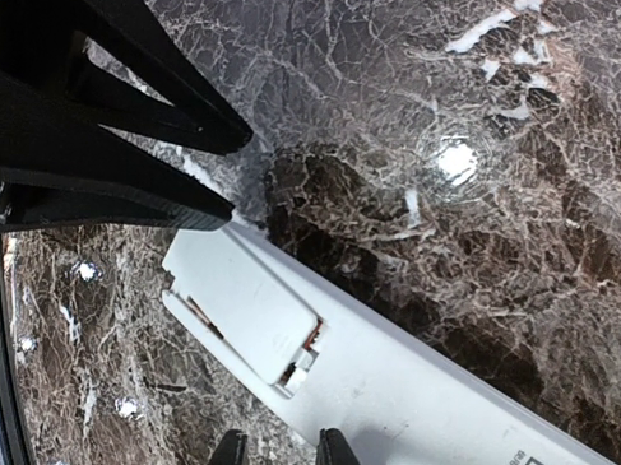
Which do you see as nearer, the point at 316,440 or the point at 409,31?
the point at 316,440

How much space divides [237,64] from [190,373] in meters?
0.129

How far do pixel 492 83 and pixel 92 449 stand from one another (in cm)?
22.7

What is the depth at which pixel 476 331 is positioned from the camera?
10.7 centimetres

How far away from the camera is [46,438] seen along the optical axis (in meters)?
0.201

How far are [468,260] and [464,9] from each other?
83 millimetres

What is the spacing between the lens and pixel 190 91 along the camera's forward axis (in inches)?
4.28

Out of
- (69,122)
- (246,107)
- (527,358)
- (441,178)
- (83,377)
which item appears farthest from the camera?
(83,377)

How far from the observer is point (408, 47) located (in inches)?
5.34

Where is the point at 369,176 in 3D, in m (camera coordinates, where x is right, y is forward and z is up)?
(0.018, 0.134, 0.017)

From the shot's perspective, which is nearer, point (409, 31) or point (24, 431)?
point (409, 31)

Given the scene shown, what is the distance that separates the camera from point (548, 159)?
10.6cm

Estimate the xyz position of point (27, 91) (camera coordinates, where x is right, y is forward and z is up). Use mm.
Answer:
(-56, 71, 28)

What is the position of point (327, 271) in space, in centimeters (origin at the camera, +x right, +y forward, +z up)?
(0.5, 13.4, -1.2)

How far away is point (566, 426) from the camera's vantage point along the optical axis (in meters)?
0.089

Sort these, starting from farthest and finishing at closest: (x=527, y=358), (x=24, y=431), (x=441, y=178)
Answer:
(x=24, y=431) → (x=441, y=178) → (x=527, y=358)

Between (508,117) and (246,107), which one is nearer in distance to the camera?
(508,117)

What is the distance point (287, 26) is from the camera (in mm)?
168

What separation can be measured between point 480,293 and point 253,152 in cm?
9.6

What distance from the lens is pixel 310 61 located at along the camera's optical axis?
0.515 feet

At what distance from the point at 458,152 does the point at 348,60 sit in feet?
0.181

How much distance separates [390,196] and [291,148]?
0.043m

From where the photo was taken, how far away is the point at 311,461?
122 mm
